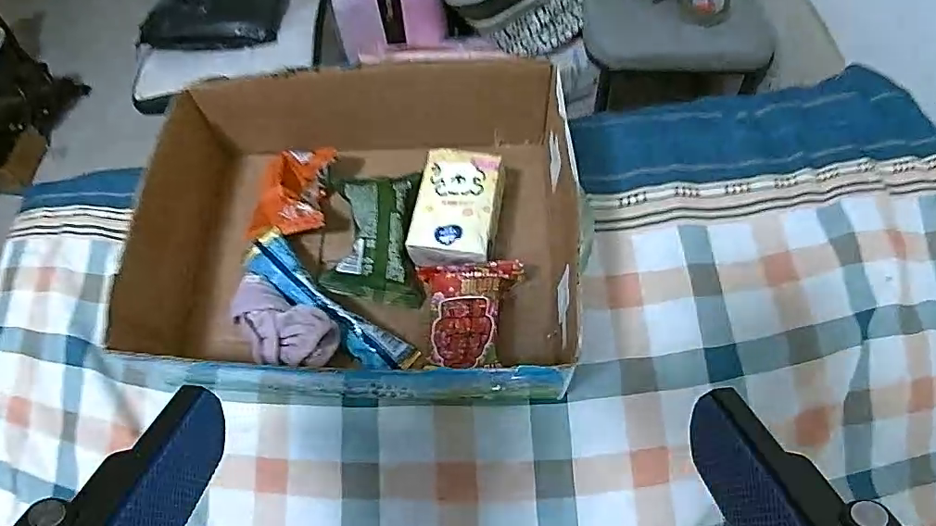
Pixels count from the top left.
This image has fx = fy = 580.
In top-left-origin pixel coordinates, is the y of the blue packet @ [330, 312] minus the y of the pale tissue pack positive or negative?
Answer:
positive
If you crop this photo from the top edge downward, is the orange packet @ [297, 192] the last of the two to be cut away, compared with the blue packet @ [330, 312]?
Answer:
no
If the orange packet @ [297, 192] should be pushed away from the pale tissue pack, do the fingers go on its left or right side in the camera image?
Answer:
right
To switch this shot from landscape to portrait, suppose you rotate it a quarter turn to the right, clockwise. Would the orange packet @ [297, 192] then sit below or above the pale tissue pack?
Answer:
above
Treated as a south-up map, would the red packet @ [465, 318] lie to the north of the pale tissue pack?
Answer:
yes
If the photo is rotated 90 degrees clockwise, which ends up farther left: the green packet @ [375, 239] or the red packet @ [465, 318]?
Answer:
the red packet
